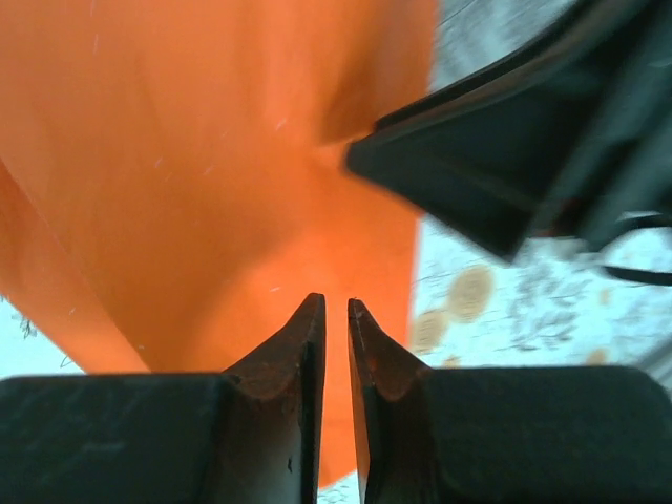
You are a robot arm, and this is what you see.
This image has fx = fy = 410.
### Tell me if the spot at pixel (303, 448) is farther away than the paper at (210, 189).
no

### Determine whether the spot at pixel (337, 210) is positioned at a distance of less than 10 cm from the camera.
no

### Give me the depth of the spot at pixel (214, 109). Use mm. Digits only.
168

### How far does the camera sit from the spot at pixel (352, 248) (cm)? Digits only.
20.8

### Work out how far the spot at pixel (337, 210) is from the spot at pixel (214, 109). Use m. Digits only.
0.071

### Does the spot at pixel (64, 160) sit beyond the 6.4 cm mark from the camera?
yes

